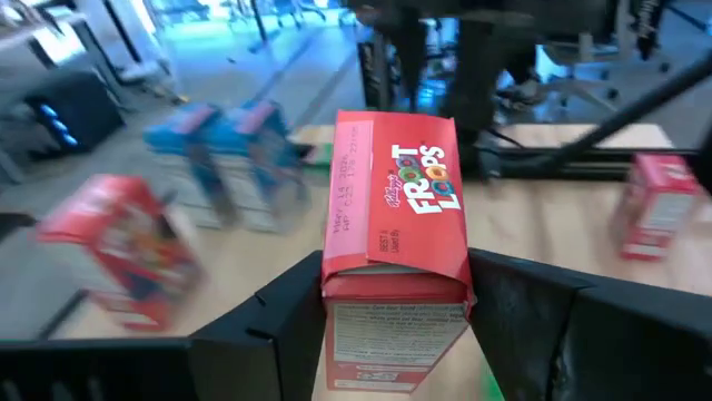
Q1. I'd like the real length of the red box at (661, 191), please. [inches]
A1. approx. 5.4 in

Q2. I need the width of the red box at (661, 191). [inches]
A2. approx. 3.2 in

